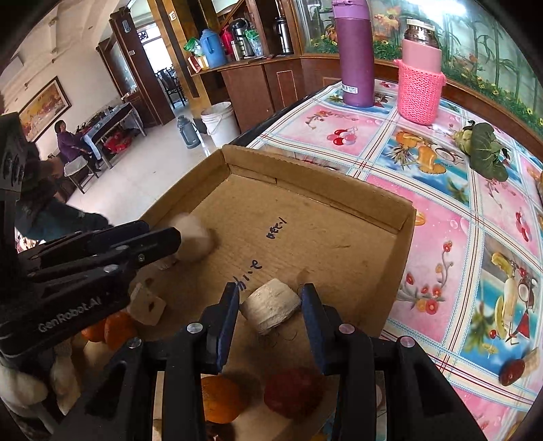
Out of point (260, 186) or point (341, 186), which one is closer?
point (341, 186)

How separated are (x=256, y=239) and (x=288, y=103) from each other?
141.1 centimetres

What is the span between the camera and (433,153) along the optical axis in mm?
200

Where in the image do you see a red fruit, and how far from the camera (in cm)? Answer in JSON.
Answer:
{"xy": [294, 392], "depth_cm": 8.6}

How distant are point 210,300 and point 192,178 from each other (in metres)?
0.129

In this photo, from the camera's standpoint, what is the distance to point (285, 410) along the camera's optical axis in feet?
0.264

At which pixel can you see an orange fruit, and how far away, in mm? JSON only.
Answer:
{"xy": [221, 398], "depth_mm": 86}

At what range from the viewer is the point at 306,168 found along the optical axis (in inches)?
6.61

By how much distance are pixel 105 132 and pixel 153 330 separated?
12.043 ft

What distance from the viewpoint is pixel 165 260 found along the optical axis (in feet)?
0.551

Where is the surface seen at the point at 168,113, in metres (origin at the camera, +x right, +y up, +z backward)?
(-1.720, 2.087, -2.854)

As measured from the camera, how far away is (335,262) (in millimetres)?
150

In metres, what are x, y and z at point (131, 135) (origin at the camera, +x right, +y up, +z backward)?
(-2.577, 1.860, -2.969)

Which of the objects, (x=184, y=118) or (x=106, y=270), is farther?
(x=184, y=118)

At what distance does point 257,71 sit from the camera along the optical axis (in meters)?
1.051

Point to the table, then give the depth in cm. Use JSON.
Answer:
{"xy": [441, 190], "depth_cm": 16.6}

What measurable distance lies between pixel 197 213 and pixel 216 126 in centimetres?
170.3

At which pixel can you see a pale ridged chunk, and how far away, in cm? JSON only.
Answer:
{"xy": [271, 310], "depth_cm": 11.7}

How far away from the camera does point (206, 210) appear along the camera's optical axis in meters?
0.212

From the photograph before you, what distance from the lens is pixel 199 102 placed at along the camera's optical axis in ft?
5.740

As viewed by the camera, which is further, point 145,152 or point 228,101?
point 145,152
